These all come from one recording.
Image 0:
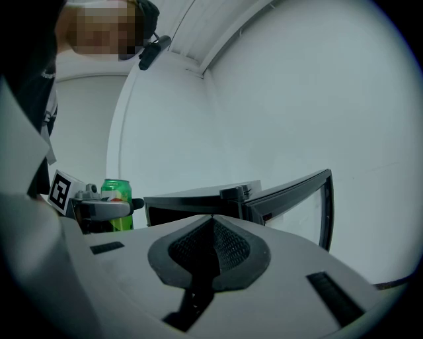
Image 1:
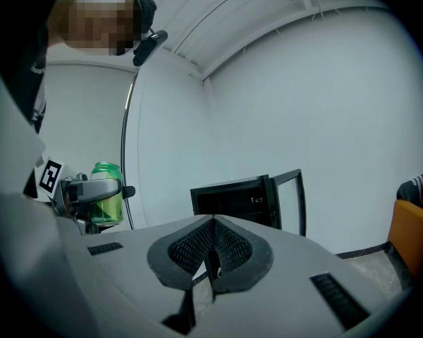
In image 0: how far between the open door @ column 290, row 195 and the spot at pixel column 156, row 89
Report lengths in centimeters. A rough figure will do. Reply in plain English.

Straight line: 133 cm.

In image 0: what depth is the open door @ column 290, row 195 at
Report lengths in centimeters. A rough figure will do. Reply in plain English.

Approximately 14 cm.

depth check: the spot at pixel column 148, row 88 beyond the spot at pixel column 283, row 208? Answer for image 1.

Yep.

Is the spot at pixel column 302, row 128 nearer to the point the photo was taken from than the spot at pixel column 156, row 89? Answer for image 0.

Yep.

